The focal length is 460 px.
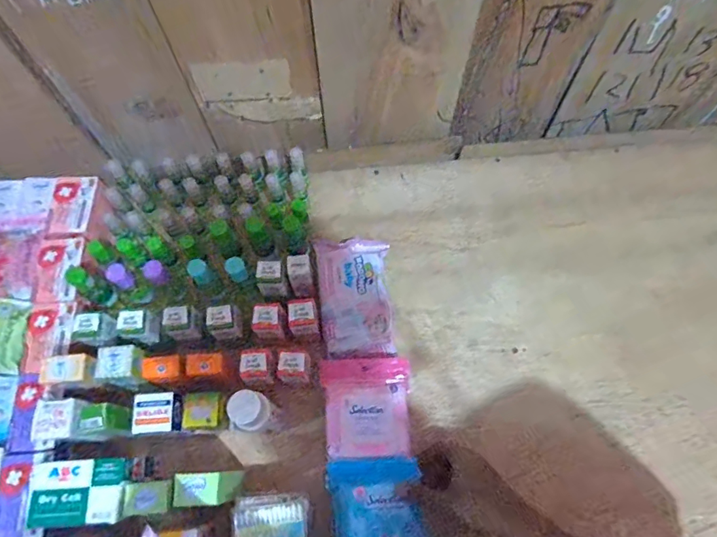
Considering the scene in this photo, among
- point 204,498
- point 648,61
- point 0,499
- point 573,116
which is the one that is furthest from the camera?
point 573,116

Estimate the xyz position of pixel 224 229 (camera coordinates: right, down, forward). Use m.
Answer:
(-0.179, -0.050, 0.612)

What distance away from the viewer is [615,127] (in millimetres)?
741

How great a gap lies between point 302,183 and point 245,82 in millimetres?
155

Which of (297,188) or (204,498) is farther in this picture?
(297,188)

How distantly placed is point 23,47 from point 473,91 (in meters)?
0.59

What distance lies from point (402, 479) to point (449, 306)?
240mm

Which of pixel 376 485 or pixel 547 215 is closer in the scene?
pixel 376 485

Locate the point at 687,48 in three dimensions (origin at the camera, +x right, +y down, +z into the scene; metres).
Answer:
(0.433, -0.288, 0.621)

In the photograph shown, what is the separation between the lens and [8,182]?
0.67 m

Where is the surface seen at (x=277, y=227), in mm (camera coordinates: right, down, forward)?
(-110, -55, 627)

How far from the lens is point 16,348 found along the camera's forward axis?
0.56 meters

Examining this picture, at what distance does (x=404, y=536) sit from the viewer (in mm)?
464

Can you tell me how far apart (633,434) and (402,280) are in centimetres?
34.8

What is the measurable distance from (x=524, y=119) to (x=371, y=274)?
1.224 ft

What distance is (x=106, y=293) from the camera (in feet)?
1.90

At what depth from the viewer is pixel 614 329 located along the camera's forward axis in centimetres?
67.1

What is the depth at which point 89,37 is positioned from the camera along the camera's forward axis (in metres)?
0.58

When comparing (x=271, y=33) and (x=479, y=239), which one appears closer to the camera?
(x=271, y=33)

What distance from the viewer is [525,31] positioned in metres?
0.60

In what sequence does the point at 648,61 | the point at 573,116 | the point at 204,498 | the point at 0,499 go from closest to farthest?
the point at 204,498 → the point at 0,499 → the point at 648,61 → the point at 573,116

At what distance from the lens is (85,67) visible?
623 mm

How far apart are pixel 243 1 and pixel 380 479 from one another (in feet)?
1.82
